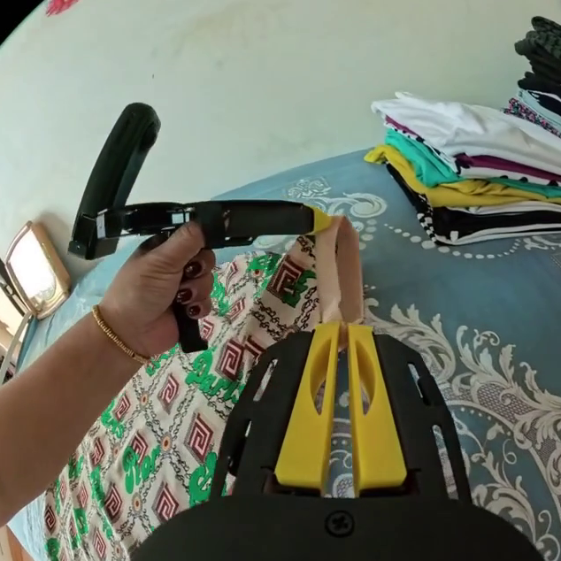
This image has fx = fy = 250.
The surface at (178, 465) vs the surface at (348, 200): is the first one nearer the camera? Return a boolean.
true
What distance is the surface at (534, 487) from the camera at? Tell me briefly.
Approximately 7.7 cm.
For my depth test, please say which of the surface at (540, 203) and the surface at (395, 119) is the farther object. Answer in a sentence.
I'd go with the surface at (395, 119).
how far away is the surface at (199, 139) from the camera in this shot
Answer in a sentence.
It's 73.5 cm away.
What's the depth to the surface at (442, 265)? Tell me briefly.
Roughly 29.1 cm.
